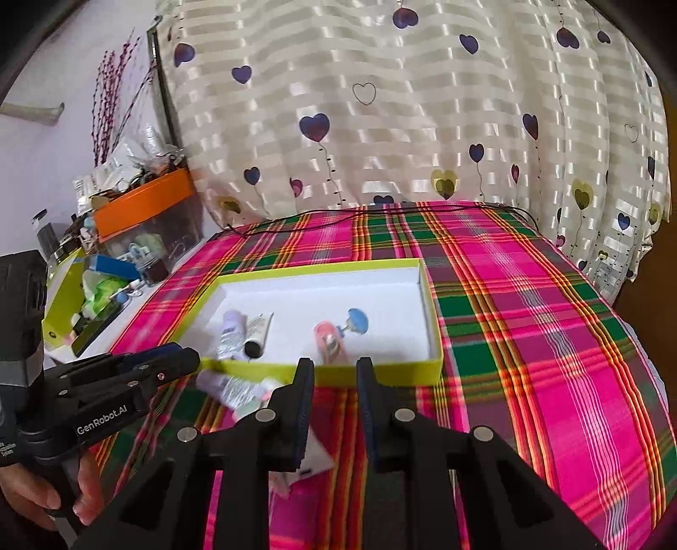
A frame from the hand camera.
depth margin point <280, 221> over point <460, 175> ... 4.8 inches
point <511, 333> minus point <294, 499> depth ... 3.1 inches
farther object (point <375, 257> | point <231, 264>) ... point <231, 264>
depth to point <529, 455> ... 4.8 inches
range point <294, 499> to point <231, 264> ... 16.8 inches
